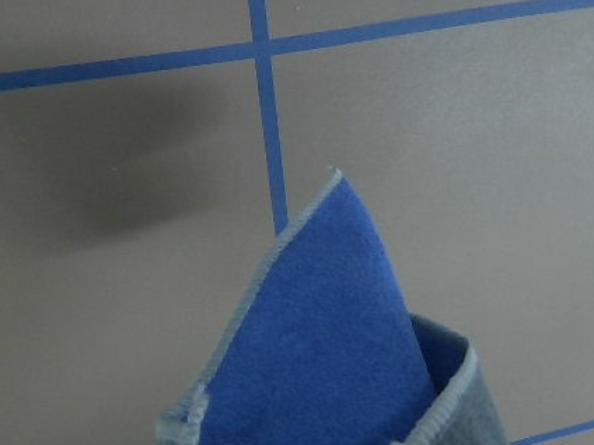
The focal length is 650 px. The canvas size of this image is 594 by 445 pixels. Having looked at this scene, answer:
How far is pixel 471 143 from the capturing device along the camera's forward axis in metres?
0.461

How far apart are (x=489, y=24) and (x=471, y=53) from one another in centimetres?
2.2

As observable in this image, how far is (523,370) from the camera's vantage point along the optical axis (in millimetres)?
572

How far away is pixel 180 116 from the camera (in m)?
0.403

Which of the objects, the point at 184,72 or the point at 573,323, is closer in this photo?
the point at 184,72

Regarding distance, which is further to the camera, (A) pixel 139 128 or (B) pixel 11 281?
(B) pixel 11 281

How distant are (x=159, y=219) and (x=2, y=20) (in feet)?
0.494

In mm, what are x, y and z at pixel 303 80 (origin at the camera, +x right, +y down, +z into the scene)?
(4, -91, 411)

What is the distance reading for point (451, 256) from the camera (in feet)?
1.640

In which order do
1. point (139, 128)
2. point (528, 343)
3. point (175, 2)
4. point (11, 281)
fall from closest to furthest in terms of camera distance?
point (175, 2) < point (139, 128) < point (11, 281) < point (528, 343)

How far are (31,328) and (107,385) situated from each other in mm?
71

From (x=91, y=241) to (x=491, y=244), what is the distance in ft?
0.962

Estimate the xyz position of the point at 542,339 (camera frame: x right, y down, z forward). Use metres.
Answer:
(0.211, 0.100, 0.562)

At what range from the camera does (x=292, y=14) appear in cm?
39.1

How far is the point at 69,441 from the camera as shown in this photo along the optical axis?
49.2cm

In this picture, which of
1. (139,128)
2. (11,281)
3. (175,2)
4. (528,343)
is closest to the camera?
(175,2)

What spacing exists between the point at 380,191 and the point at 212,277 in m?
0.133

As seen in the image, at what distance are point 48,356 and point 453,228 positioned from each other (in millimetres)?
302

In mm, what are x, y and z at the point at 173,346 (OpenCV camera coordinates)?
(-89, 89, 477)

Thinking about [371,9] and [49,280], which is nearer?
[371,9]

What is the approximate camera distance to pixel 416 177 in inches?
18.20

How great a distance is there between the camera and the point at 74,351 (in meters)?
0.460

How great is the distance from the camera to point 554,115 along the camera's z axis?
46.6 centimetres
